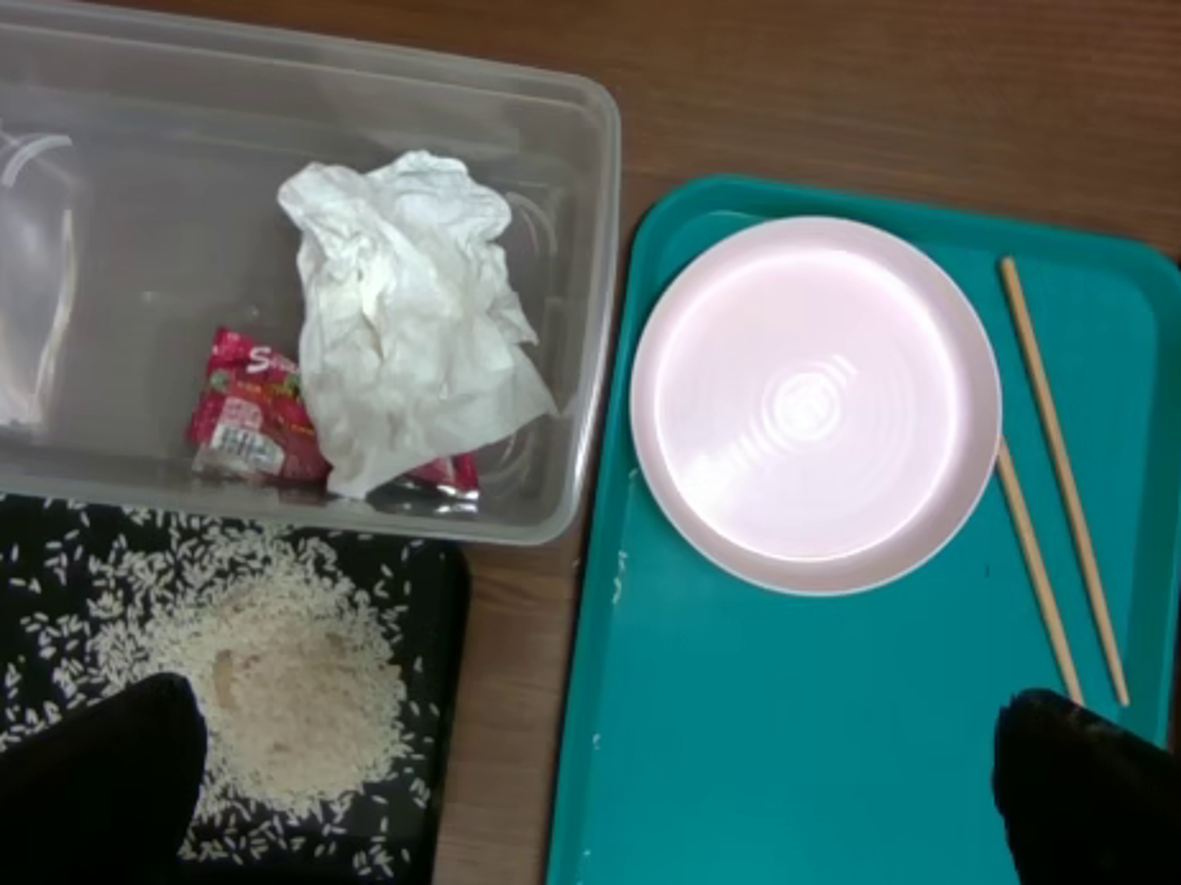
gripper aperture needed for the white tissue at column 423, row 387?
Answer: 9.8 cm
